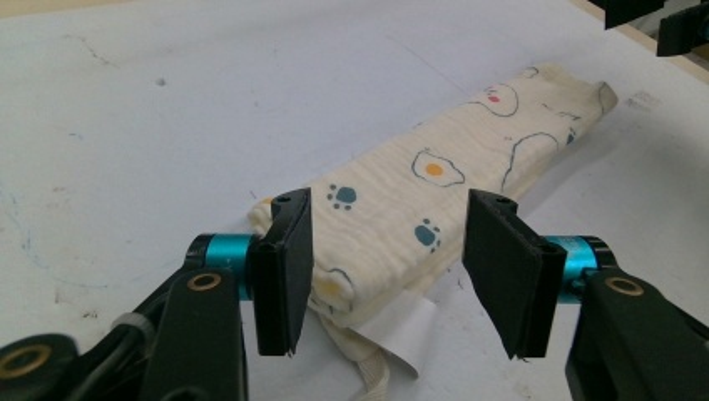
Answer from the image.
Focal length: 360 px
- Where along the depth axis is the spot at pixel <689, 221>, counting from the camera? (in cm) Leave out the unit.
= 26.2
- Where along the depth axis is the spot at pixel <684, 94>, counting from the camera? (in cm) Leave out the unit.
= 39.0
- Where along the depth axis is the spot at pixel <59, 156>, counting from the camera? (in cm) Leave out the unit.
= 17.8
- Where along the depth axis is the spot at pixel <107, 268>, counting from the camera? (in cm) Leave out the unit.
= 15.3
